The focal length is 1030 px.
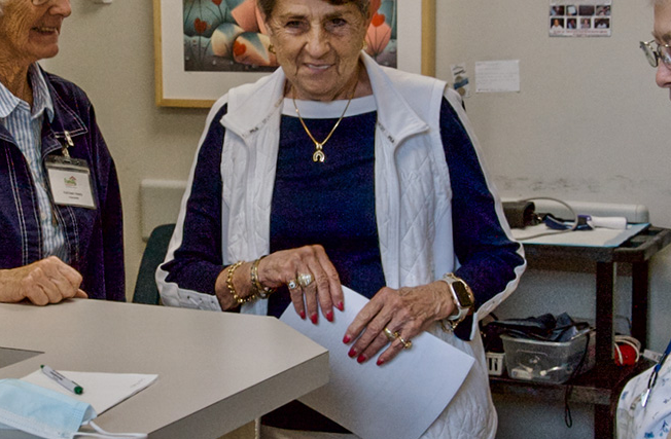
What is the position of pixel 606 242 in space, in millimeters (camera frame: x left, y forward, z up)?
(-806, 3060, -67)

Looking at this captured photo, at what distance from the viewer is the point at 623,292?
11.6 feet

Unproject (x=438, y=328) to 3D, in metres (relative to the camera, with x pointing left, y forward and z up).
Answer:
(-0.19, 1.94, -0.21)

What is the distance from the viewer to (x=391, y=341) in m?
1.85

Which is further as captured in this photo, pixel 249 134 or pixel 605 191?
pixel 605 191

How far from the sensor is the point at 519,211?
3.32 m

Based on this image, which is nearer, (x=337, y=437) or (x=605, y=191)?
(x=337, y=437)

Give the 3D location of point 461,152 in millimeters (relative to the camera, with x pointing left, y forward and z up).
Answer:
(-246, 2001, 130)

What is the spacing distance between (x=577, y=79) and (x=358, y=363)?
1.92 meters

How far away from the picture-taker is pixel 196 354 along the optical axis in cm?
148

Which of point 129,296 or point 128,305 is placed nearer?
point 128,305

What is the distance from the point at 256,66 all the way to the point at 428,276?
6.62 ft

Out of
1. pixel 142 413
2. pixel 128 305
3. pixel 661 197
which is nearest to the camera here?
pixel 142 413

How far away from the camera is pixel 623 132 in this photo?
3.44 meters

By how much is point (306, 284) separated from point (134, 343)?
15.3 inches

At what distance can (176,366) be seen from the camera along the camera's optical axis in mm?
1423

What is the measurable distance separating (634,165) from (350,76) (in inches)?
68.7

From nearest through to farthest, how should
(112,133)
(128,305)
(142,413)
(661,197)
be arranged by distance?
(142,413) → (128,305) → (661,197) → (112,133)

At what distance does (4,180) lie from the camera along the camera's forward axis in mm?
1945

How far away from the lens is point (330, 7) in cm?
188

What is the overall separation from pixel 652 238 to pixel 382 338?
163 cm

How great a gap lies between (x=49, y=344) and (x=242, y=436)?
1.04ft

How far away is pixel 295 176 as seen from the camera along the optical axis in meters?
1.97
